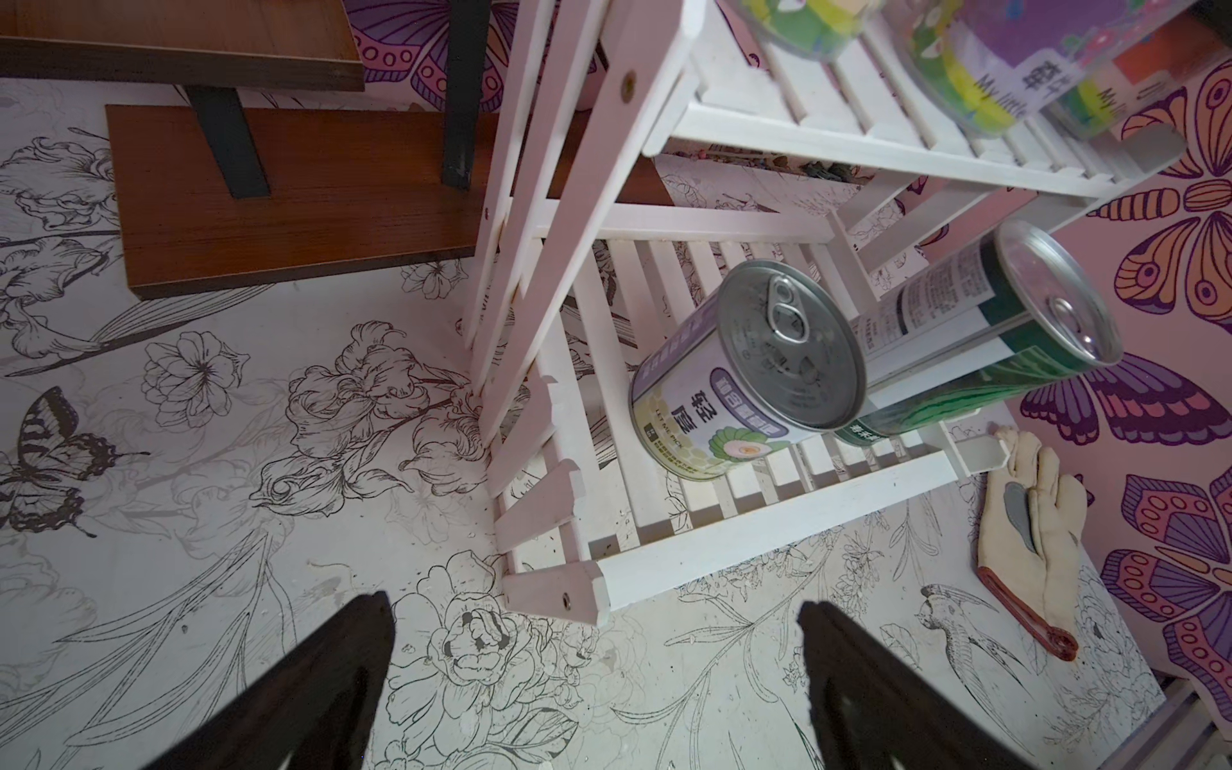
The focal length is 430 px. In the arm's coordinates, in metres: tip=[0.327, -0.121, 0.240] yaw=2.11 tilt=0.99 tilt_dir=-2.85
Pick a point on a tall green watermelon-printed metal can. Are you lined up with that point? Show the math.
Tall green watermelon-printed metal can: pixel (998, 322)
Spot straight below the gripper: (476, 619)
Offset right in the image ~ 0.186 m
Offset up in the image ~ 0.110 m
Image right, in the arm's axes = (cos(yaw), sin(yaw)) = (cos(2.11), sin(2.11)) = (-0.513, 0.858)
Image up, in the arm's axes = (-sin(yaw), cos(yaw)) = (-0.858, -0.513)
Move = offset right * image right + offset up * image up = 0.186 * (-0.513, 0.858) + 0.110 * (-0.858, -0.513) = (-0.190, 0.103) m
New position = tip + move = (0.327, -0.121) + (-0.190, 0.103) = (0.137, -0.018) m
Length of the move = sqrt((-0.190)**2 + 0.103**2) = 0.216 m
Lined up (within 0.02 m)? 0.216 >= 0.02, so no
